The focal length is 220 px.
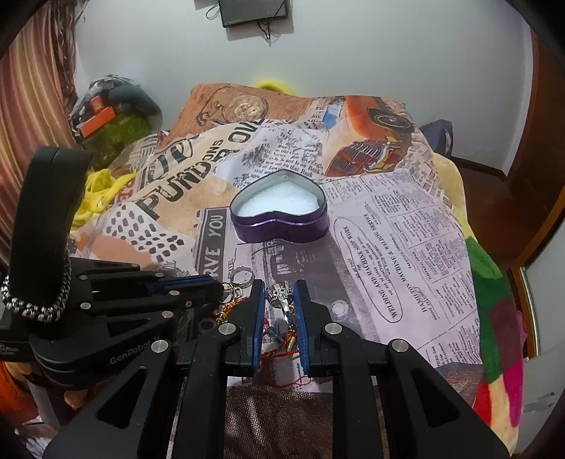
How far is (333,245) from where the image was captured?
20.5cm

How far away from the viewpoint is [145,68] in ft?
3.45

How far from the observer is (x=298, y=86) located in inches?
44.56

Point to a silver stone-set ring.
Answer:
[281,296]

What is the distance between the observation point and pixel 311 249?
0.20 m

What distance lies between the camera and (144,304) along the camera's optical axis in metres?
0.10

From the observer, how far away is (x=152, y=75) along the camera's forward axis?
3.621 ft

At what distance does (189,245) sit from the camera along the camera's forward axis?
0.21 meters

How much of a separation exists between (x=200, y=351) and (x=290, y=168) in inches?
10.93

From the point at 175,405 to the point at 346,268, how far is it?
0.538ft

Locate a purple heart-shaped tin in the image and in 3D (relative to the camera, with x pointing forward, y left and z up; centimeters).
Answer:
[283, 228], at (21.2, -0.7, 0.5)

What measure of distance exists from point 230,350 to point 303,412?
0.08 meters

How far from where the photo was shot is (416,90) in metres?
0.93

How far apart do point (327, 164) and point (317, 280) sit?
0.653 ft

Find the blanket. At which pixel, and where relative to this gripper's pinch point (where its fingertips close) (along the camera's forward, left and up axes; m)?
(388,247), offset (0.062, -0.109, 0.023)

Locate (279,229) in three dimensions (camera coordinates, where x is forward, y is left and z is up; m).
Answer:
(0.215, -0.003, 0.004)

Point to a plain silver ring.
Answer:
(243,274)

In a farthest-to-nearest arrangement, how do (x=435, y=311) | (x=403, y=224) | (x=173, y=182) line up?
(x=173, y=182), (x=403, y=224), (x=435, y=311)

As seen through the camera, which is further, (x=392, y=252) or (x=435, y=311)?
(x=392, y=252)

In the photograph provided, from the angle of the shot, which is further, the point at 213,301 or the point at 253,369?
the point at 213,301

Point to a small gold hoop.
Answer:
(231, 291)

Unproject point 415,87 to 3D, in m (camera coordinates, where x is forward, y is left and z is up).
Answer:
(0.917, -0.872, 0.914)
